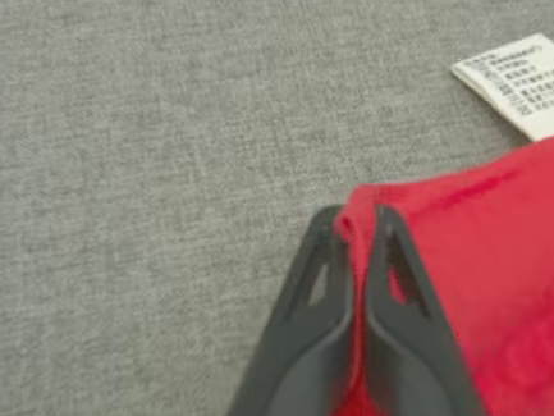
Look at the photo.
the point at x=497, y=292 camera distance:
11.0 cm.
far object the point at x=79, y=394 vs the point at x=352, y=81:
The point at x=352, y=81.
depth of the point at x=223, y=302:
11.6 cm.
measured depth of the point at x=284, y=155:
13.0 cm.
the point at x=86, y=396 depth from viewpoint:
11.0 cm.
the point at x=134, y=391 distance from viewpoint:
11.0 cm.
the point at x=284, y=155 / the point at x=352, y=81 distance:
2.5 cm.
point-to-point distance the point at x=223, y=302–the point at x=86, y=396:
2.8 cm.
